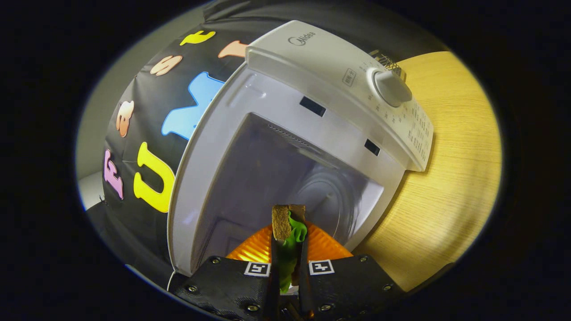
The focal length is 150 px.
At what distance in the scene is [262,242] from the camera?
95 millimetres

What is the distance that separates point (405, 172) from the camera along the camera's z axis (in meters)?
0.161

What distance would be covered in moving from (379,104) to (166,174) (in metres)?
0.709

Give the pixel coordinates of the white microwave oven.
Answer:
[285, 111]

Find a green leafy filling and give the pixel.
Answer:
[295, 231]

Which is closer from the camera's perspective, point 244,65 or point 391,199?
point 244,65

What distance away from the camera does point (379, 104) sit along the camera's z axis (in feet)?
0.304

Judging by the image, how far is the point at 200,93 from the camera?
44.4 centimetres

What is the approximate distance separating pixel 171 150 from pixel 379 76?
67.3 centimetres

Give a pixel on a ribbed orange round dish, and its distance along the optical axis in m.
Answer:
(325, 245), 0.089 m

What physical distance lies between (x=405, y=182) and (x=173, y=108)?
77.8cm

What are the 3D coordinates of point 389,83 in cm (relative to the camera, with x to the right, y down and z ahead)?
(8.3, -7.9, 8.0)

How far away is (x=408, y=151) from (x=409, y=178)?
0.064 meters

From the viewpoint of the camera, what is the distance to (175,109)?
432mm

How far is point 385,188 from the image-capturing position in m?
0.154

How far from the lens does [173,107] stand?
1.405 feet

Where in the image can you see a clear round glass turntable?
[330, 196]

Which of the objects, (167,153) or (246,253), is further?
(167,153)

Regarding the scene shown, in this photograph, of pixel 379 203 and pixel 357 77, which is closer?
pixel 357 77

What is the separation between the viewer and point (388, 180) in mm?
153

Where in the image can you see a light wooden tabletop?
[455, 169]

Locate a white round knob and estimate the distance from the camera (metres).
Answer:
(391,88), 0.083 metres

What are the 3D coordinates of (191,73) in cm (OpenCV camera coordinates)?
(-45.1, -48.9, 41.2)
